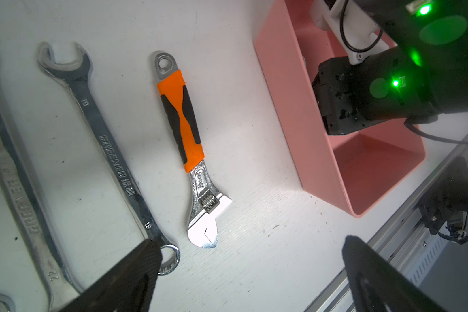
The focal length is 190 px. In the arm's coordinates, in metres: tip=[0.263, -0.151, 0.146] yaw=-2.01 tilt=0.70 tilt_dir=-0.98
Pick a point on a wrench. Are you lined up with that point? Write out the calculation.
Wrench: at (71, 73)
Going straight down, the gripper lands at: (207, 199)
Error right in the picture ≈ -0.126 m
Error up in the picture ≈ 0.112 m
Picture right, in the arm's axes = (cos(yaw), sin(yaw)) = (cos(-2.01), sin(-2.01)) = (-0.425, -0.905)
Picture up, in the arm's axes = (-sin(yaw), cos(yaw)) = (0.905, -0.425)
Move = error right × picture right + error up × picture up = -0.126 × (-0.425, -0.905) + 0.112 × (0.905, -0.425) = (0.155, 0.066) m
Target = tip + move = (0.263, -0.151) + (0.155, 0.066) = (0.418, -0.085) m
Length of the move = √(0.155² + 0.066²) = 0.168 m
Lined up (within 0.02 m)? 0.168 ≥ 0.02, so no
